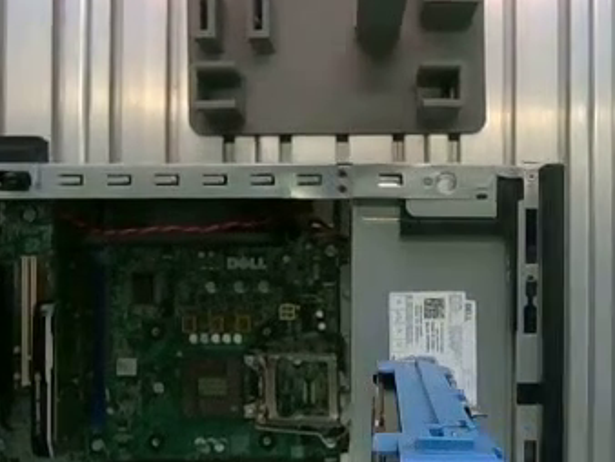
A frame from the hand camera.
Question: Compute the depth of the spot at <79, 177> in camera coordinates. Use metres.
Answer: 0.348 m

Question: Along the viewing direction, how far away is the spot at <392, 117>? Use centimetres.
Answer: 50.9 cm

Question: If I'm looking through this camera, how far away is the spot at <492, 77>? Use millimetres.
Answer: 511 mm

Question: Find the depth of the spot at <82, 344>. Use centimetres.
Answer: 46.7 cm

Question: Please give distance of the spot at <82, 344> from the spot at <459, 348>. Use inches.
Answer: 9.7 in

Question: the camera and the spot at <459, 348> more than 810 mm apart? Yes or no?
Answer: no

